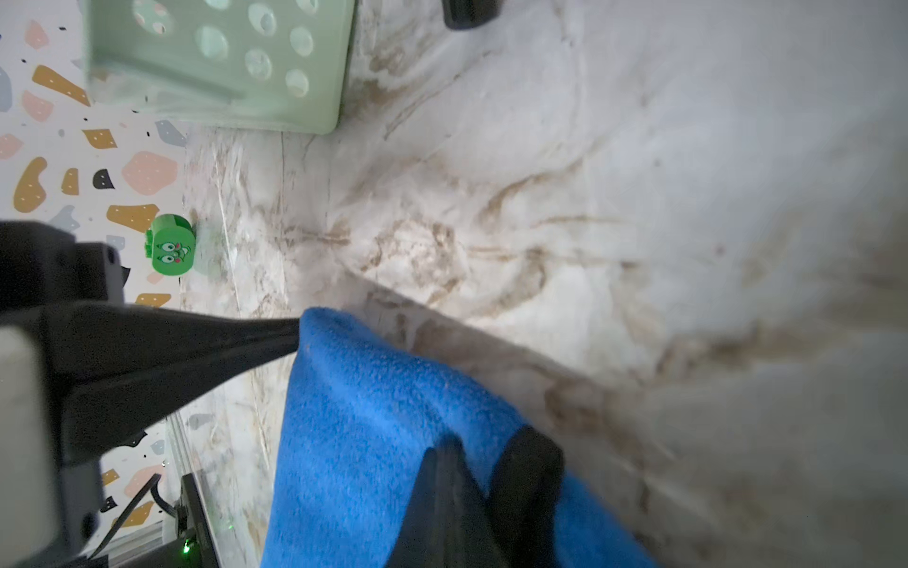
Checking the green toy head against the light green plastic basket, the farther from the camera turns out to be the green toy head.
